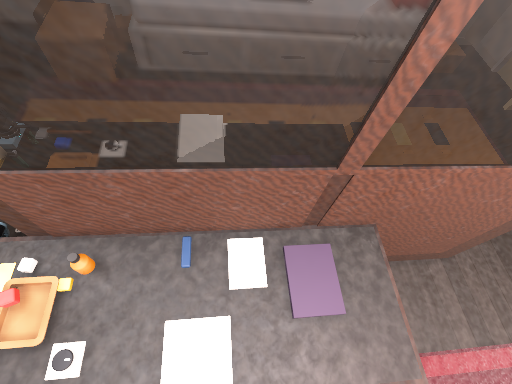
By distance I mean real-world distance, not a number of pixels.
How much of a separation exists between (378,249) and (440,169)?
492 millimetres

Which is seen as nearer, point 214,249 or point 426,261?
point 214,249

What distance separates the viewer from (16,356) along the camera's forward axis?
3.167ft

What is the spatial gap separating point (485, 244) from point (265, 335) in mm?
2217

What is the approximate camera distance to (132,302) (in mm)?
1090

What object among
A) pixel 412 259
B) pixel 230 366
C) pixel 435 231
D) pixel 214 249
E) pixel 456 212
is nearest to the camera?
pixel 230 366

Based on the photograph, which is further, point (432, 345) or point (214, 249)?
point (432, 345)

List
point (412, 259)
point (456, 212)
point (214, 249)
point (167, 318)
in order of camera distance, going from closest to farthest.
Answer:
1. point (167, 318)
2. point (214, 249)
3. point (456, 212)
4. point (412, 259)

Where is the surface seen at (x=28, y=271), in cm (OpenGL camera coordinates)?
(-89.3, -31.2, -108.5)

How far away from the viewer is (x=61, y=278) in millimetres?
1086

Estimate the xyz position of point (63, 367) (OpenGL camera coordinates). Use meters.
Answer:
(-0.654, -0.596, -0.938)

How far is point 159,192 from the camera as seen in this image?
37.84 inches

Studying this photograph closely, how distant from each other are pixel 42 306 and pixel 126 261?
0.321 metres

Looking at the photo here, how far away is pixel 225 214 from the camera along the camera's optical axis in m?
1.155

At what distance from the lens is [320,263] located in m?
1.222

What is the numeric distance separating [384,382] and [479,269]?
1.694 m

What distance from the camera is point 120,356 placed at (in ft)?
3.269

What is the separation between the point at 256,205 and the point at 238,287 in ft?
1.159

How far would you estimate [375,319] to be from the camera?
3.780ft

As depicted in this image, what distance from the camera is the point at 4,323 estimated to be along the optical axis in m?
1.007

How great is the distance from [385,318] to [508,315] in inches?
62.14

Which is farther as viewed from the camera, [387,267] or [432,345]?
[432,345]

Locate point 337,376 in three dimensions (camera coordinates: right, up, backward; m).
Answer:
(0.305, -0.690, -1.034)
